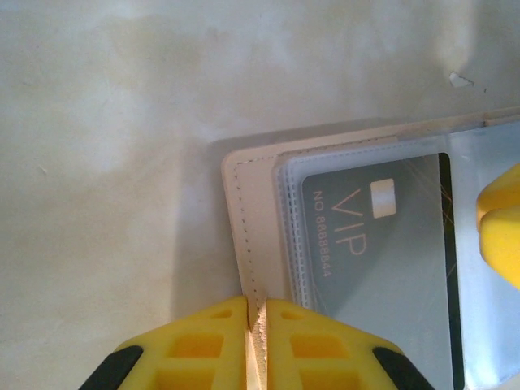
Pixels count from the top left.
Prompt: Must the jaws be moved left so they line up with the dark grey card seen at (382,268)? Answer yes or no.
Response: No

Prompt: How far must the end effector move forward until its tips are level with the tan cover seen at (244,211)?
Response: 0.011 m

Prompt: The tan cover seen at (244,211) — how much sideways and how much up or down to line up?
Response: Left by 0.004 m; up by 0.028 m

